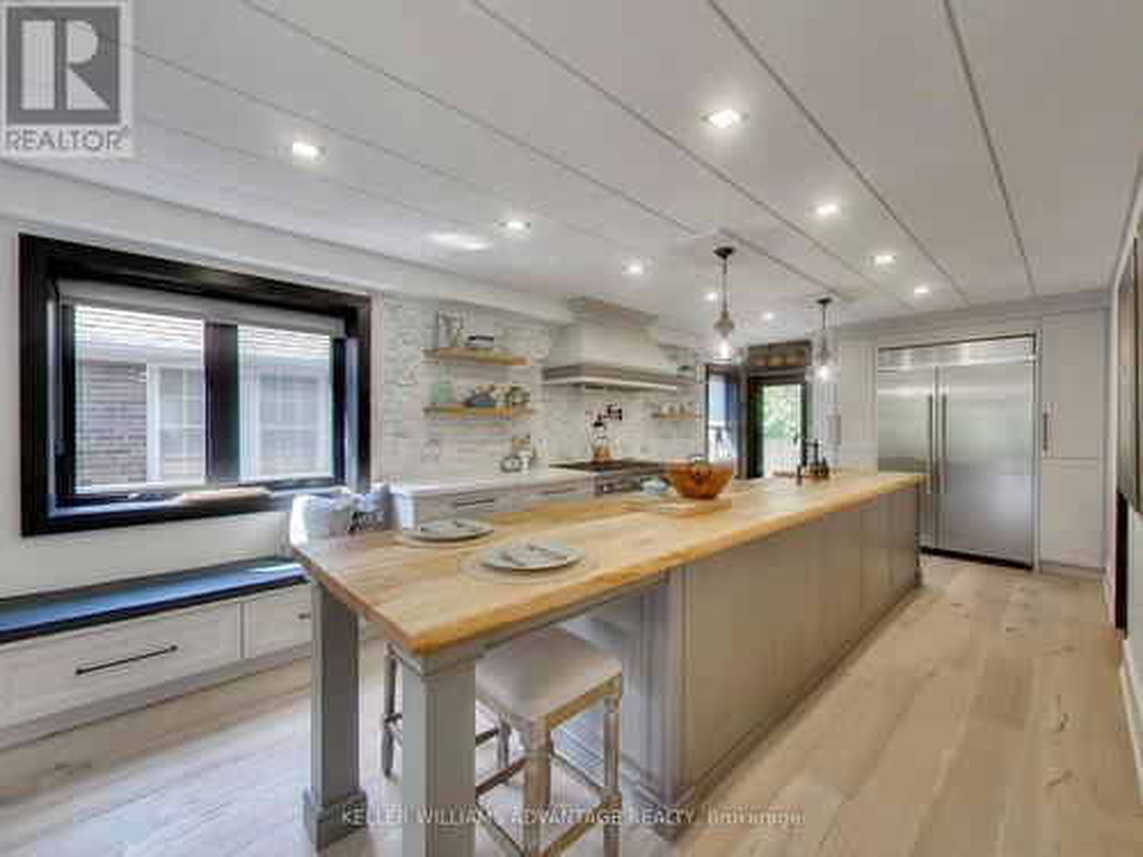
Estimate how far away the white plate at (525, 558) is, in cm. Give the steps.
Endpoints: (481, 556), (582, 556)
Real size ≈ 29.2 cm
Size in the image = 582 − 481 = 101 px
Focal length ≈ 490 px
Distance = focal length × real size ÷ size in the image = 490 × 29.2 ÷ 101 = 141.7 cm
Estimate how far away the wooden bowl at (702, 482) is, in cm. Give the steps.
Endpoints: (664, 474), (733, 474)
Real size ≈ 32.1 cm
Size in the image = 733 − 664 = 69 px
Distance = focal length × real size ÷ size in the image = 490 × 32.1 ÷ 69 = 228.0 cm
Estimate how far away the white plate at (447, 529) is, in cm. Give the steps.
Endpoints: (401, 534), (494, 527)
Real size ≈ 32.7 cm
Size in the image = √((494 − 401)² + (534 − 527)²) = 93 px
Distance = focal length × real size ÷ size in the image = 490 × 32.7 ÷ 93 = 172.3 cm
